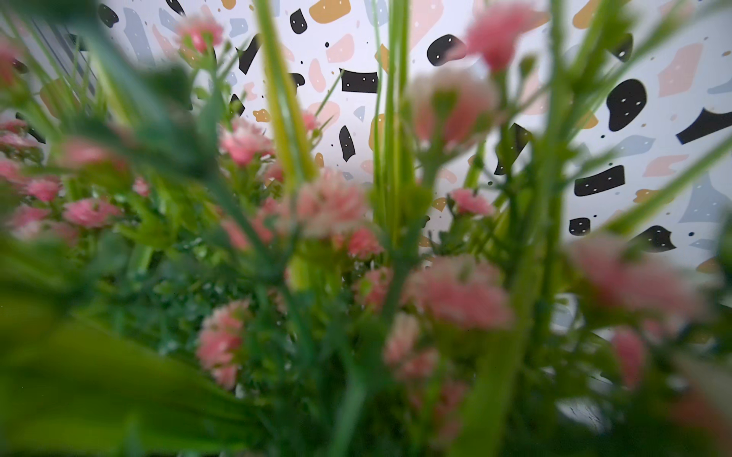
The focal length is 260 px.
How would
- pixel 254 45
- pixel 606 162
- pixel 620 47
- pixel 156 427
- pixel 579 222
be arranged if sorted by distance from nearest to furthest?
pixel 156 427
pixel 620 47
pixel 606 162
pixel 579 222
pixel 254 45

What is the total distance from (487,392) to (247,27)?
0.43 metres

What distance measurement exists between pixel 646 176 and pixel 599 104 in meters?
0.09

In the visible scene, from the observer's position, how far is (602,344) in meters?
0.09

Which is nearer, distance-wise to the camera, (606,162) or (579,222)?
(606,162)

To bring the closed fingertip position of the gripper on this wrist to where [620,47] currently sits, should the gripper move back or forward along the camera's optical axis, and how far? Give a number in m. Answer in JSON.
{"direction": "forward", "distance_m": 0.133}

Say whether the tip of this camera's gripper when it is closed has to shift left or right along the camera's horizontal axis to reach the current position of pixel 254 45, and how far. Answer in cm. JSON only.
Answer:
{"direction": "left", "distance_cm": 14.4}

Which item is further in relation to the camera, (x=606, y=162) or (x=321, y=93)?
(x=321, y=93)

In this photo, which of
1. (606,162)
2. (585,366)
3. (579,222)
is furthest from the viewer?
(579,222)

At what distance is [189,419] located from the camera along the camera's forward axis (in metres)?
0.07

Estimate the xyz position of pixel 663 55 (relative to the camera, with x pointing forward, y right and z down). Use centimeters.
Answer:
(21.6, 25.7, -13.5)

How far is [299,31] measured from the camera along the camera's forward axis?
31.6 cm

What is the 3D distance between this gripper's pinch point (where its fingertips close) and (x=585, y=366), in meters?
0.08

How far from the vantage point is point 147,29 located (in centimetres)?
35.9

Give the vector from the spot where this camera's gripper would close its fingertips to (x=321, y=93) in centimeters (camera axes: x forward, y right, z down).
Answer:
(25.2, -5.4, -22.0)

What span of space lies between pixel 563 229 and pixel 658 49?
7.20 inches

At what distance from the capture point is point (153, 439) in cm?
6.1

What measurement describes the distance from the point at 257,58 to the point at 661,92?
1.459 feet

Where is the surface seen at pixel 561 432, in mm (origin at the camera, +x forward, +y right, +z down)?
(62, 48, 46)

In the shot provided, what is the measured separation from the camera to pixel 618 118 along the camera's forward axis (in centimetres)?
24.8

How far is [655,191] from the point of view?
0.880 ft

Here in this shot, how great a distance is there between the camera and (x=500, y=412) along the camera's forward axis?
0.236 feet

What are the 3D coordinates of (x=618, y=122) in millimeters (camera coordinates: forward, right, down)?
(250, 251, -95)

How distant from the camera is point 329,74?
1.091ft

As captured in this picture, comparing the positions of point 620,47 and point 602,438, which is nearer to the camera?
point 602,438

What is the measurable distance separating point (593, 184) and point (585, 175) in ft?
0.04

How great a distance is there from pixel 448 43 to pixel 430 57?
0.068 ft
